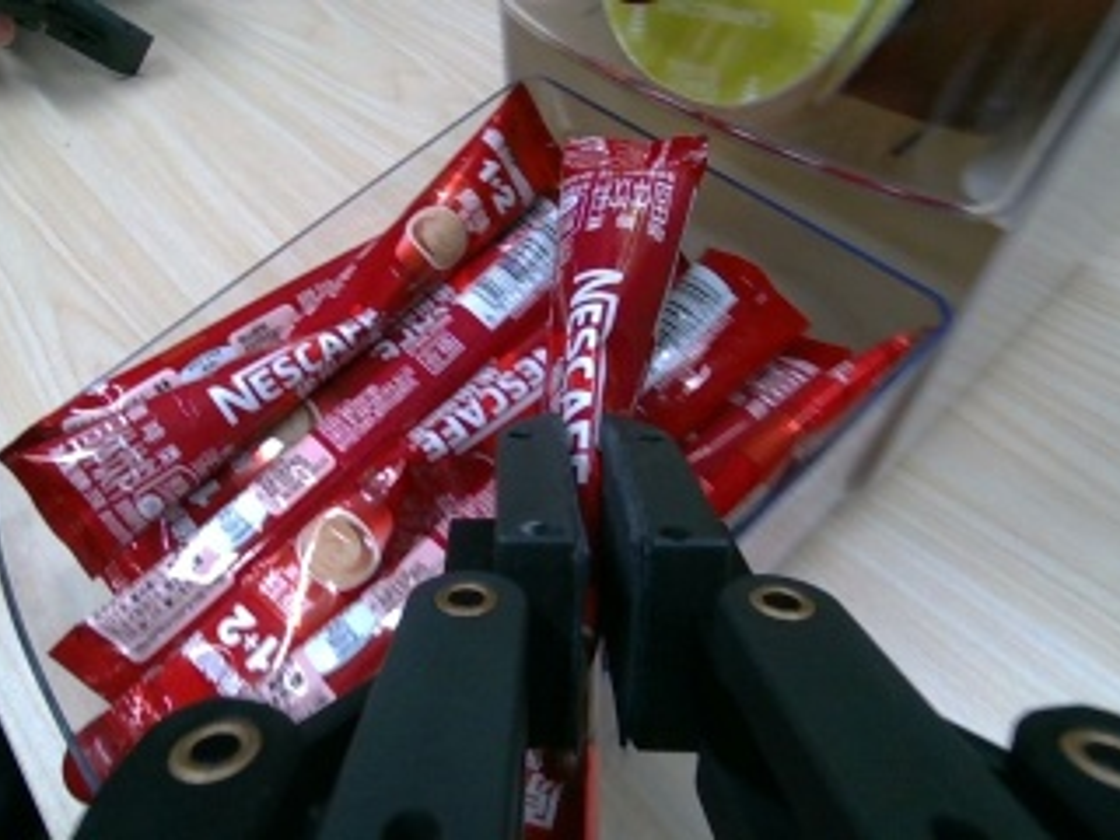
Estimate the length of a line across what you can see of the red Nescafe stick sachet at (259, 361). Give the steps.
Real size ≈ 14.3 cm
Edge pixels: (43, 517), (555, 150)
Size in pixels = √((555 − 43)² + (517 − 150)²) = 630 px
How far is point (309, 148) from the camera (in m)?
0.32
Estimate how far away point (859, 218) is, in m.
0.14
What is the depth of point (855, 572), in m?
0.20
